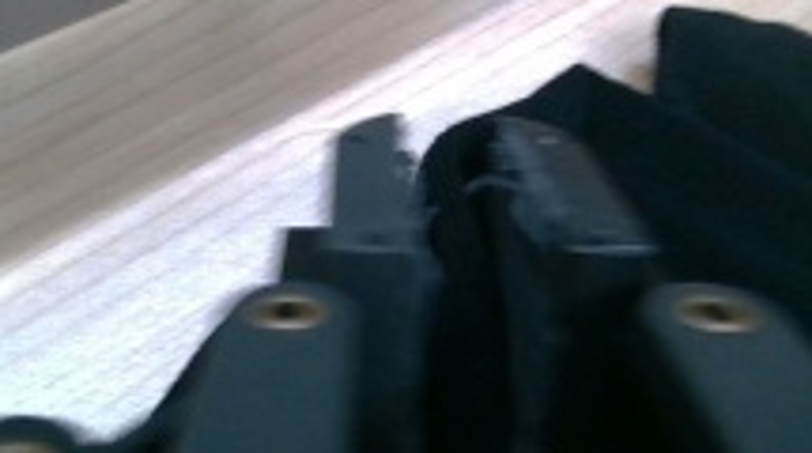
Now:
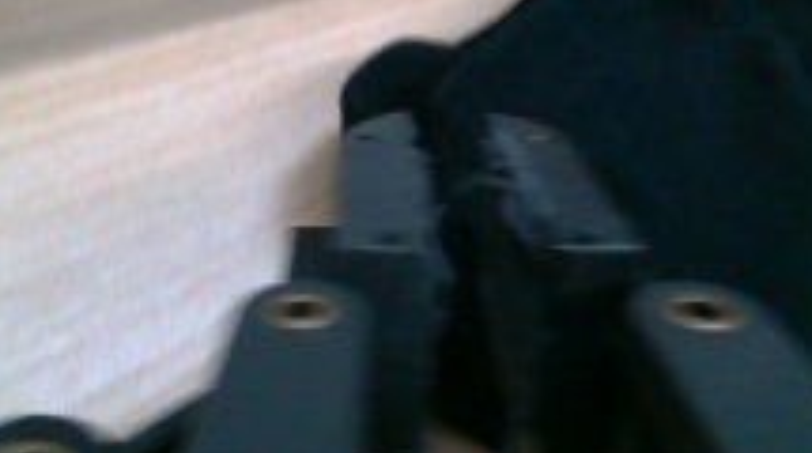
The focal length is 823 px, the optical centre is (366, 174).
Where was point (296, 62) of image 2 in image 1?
hidden
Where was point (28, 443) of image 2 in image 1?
on the gripper
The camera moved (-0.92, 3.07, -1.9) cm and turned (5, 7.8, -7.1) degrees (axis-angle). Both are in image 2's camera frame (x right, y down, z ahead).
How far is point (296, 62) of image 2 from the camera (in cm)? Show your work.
Same point in image 1: hidden, so can't triangulate
Depth ≈ 15.5 cm
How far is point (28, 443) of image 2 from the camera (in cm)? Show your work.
Same point in image 1: it moves with the camera, so can't triangulate
Depth ≈ 6.1 cm
